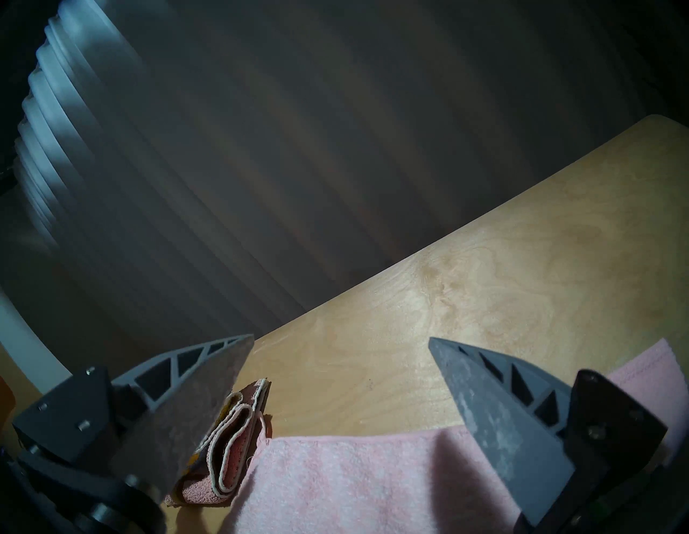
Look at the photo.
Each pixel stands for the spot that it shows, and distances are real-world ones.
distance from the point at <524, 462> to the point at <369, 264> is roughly 957 millimetres
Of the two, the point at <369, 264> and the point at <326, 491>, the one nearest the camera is the point at <326, 491>.
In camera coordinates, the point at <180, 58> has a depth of 750 millimetres.
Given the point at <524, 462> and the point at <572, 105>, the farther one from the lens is the point at <572, 105>.
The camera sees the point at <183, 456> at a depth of 62 millimetres.
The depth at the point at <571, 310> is 149 millimetres.
